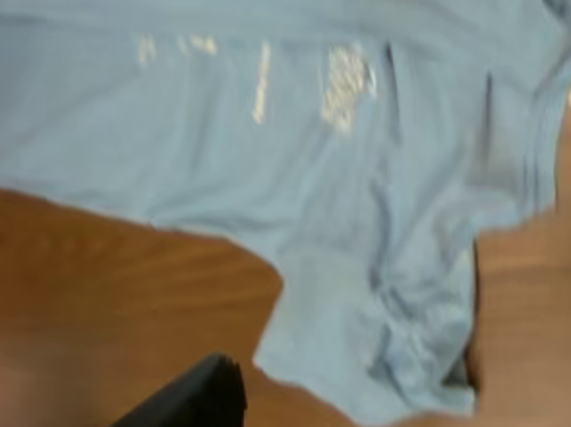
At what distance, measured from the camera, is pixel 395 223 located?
1.477 ft

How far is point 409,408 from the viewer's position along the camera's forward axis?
0.456 metres

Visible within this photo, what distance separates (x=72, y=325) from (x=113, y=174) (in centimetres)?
14.3

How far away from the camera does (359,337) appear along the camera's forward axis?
0.468 meters

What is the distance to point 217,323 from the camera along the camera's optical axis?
1.756 feet

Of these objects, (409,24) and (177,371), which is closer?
(409,24)

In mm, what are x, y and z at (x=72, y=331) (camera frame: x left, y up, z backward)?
(182, -102, -612)

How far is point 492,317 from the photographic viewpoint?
0.423 meters

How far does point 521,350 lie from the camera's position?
1.362ft

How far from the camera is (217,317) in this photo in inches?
21.05

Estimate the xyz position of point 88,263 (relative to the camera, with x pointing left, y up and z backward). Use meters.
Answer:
(0.166, -0.042, -0.596)

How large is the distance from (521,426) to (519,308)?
82 mm

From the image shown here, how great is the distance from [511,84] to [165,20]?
289 mm

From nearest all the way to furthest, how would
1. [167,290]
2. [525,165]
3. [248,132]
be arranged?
[525,165], [248,132], [167,290]

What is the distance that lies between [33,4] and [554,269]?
0.497m

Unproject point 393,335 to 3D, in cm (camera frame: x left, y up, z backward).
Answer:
(-8.0, -8.8, -45.8)

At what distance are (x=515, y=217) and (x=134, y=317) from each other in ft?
1.103

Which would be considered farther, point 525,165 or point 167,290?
point 167,290

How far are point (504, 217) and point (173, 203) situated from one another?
0.272m

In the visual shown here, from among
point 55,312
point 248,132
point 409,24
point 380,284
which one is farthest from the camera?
point 55,312

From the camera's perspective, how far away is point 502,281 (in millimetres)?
417

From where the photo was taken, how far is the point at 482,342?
0.428 meters
